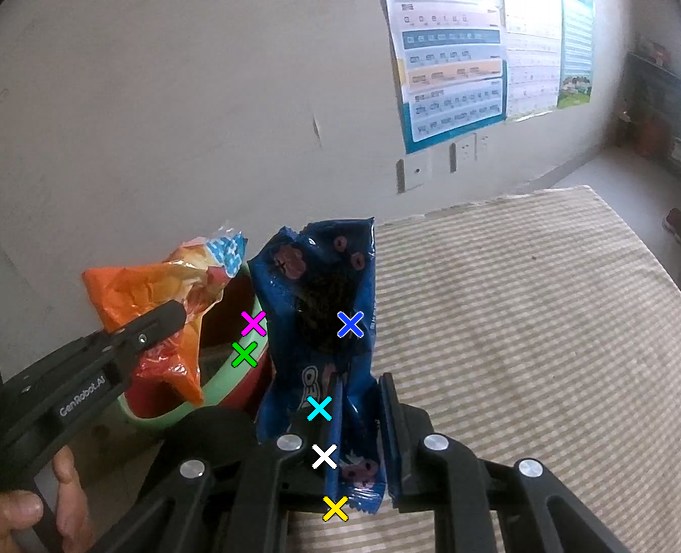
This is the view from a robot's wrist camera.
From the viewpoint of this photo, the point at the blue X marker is 0.121 meters away.
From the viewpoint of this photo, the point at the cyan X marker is 0.093 meters away.
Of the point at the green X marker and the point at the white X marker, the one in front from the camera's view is the point at the white X marker.
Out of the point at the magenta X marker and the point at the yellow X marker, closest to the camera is the point at the yellow X marker.
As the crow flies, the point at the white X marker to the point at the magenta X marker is 0.233 meters.
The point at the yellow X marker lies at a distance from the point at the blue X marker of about 0.180 meters.
